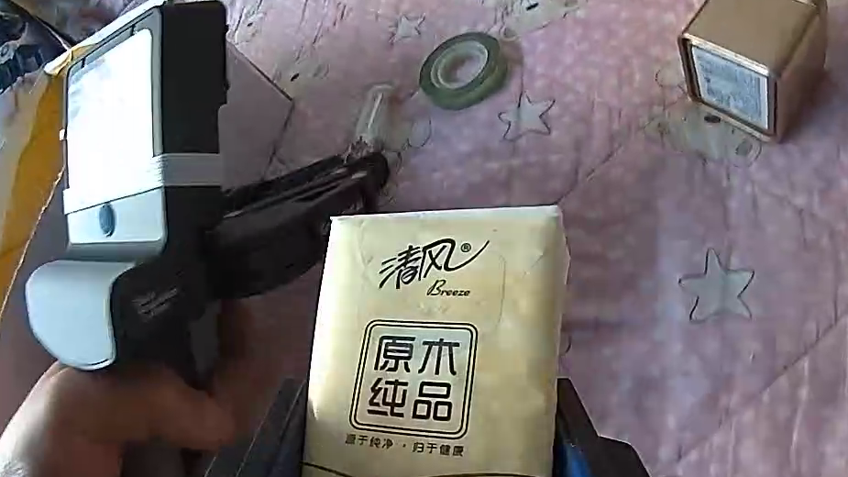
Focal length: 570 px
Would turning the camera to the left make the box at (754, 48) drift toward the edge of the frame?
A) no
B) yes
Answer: B)
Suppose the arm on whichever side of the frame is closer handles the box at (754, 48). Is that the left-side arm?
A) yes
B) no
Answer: B)
